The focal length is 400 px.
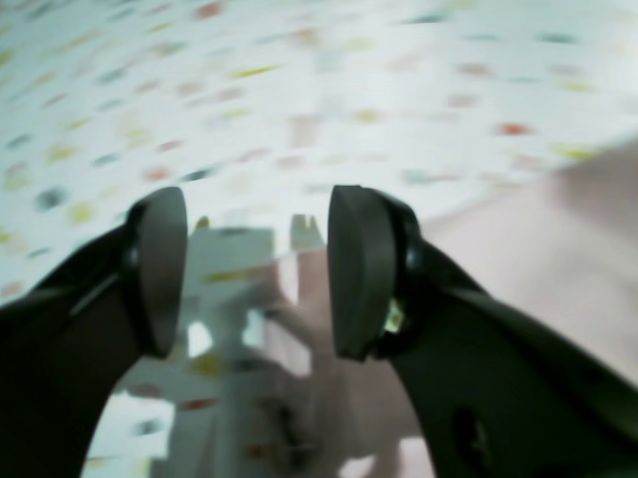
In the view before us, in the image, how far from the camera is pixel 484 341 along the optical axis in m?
0.068

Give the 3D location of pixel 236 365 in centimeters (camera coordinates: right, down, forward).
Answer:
(-3.8, 5.7, 17.7)

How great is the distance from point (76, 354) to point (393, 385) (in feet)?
0.440

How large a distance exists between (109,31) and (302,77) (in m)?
0.130

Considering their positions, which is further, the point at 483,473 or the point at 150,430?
the point at 150,430

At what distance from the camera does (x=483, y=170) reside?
19.3 cm

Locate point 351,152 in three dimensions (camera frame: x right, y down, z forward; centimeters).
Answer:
(1.5, -4.2, 20.1)

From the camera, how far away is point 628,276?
0.578 ft

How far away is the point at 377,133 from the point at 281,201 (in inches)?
2.28

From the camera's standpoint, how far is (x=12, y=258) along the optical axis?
0.200 m

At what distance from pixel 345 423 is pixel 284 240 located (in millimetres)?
84

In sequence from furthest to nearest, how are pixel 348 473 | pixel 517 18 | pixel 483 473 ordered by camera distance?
pixel 517 18
pixel 348 473
pixel 483 473

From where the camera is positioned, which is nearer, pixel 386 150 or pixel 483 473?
pixel 483 473

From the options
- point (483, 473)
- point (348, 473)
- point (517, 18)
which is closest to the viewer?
point (483, 473)

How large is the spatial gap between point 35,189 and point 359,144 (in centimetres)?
18.3

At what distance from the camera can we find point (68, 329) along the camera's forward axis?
2.47 inches

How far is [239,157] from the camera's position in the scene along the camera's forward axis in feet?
0.675

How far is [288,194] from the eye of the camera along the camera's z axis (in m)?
0.198

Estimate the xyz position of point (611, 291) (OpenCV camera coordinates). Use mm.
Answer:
(116, 21, 175)

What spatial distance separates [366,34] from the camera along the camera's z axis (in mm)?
218

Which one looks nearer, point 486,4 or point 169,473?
point 169,473

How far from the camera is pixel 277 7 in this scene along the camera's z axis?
226 millimetres

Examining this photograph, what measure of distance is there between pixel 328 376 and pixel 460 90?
5.87 inches
